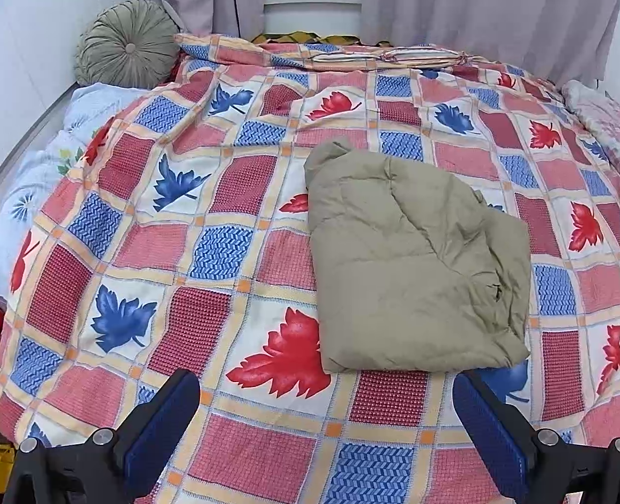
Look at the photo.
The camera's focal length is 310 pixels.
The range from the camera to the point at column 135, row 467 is 58 mm.
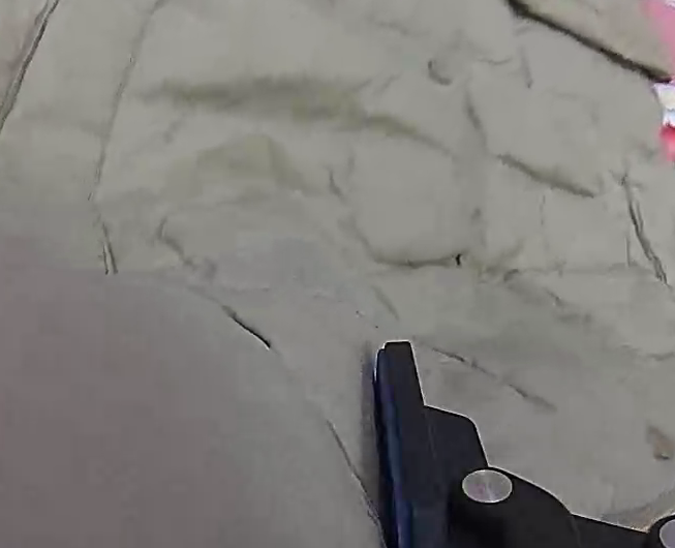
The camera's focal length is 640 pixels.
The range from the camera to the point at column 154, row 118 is 218 mm.
